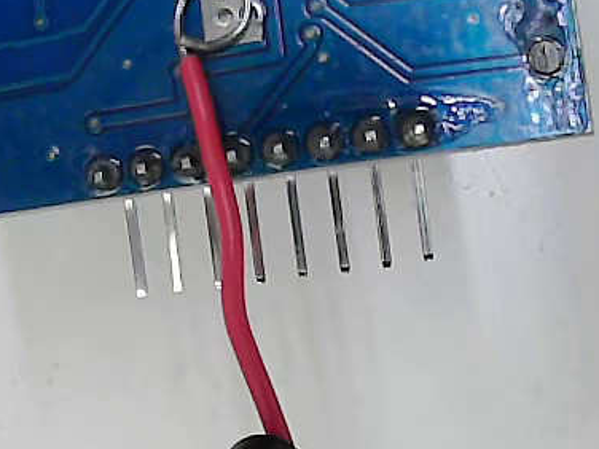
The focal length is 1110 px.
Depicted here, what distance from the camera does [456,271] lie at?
207mm

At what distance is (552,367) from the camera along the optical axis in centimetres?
20.7

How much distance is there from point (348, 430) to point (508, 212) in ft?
0.17

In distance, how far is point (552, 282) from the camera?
0.676 feet

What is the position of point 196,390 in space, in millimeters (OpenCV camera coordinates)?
(-20, 32, 212)

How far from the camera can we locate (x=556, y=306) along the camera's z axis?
8.12 inches

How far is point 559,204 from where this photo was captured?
8.08 inches

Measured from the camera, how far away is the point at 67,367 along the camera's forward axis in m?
0.21

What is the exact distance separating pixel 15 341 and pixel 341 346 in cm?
6.6

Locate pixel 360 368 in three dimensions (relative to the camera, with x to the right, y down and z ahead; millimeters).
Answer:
(12, 28, 210)

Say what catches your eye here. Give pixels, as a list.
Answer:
- ring terminal (219, 8)
- red wire (225, 266)

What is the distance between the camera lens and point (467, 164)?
8.11 inches

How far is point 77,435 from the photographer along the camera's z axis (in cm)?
21.5

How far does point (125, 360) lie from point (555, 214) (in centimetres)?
8.8
